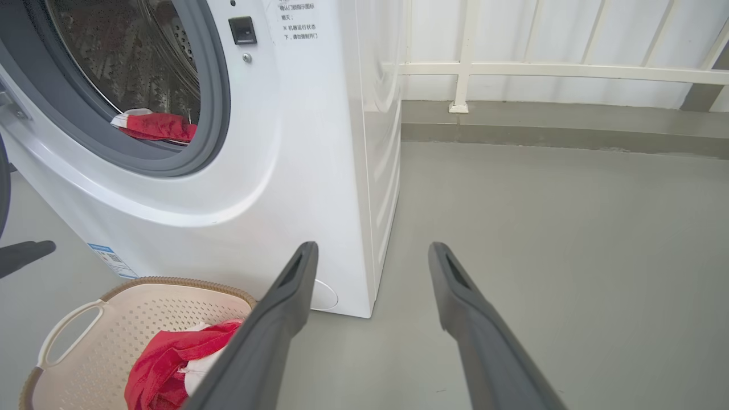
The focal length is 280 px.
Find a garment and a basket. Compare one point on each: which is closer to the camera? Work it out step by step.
Garment: pixel (145, 124), depth: about 43.7 cm
Basket: pixel (152, 305), depth: about 50.7 cm
Compare the depths: 43.7 < 50.7
Closer to the camera: garment
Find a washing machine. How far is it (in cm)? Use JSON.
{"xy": [271, 70], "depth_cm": 27.2}
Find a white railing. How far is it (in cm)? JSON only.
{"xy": [421, 67], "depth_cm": 110.4}
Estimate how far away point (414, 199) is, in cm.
83.7
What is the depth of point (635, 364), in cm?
44.9
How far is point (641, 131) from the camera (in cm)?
90.6
